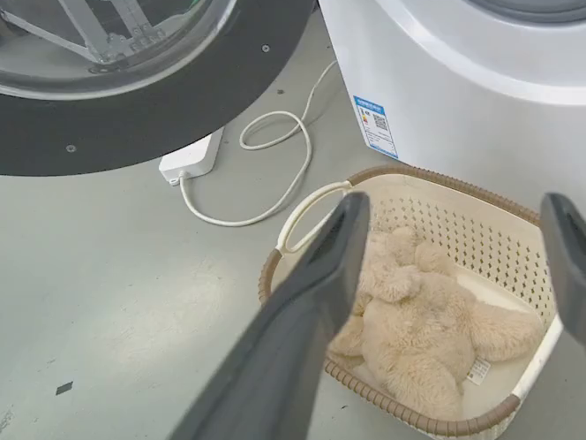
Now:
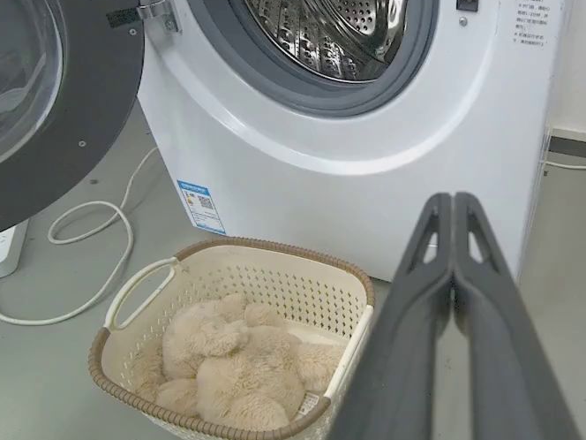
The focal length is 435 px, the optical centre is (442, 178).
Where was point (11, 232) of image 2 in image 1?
[208, 137]
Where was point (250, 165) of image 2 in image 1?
[431, 84]
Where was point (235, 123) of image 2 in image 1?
[419, 31]
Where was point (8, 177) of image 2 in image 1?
[191, 80]
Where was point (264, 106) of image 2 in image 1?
[455, 9]
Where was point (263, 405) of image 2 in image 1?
[432, 372]
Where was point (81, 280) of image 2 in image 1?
[265, 188]
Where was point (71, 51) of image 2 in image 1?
out of view
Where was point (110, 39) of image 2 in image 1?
out of view
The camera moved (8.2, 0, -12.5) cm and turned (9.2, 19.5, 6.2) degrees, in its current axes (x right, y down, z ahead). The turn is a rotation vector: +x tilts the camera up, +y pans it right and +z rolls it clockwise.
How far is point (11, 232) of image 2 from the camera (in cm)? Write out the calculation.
Same point in image 1: (208, 137)
Lens distortion: too large to triangulate
Depth by eye: about 80.0 cm
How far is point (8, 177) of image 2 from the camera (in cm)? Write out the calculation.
Same point in image 1: (191, 80)
Lens distortion: too large to triangulate
Depth by eye: about 47.6 cm
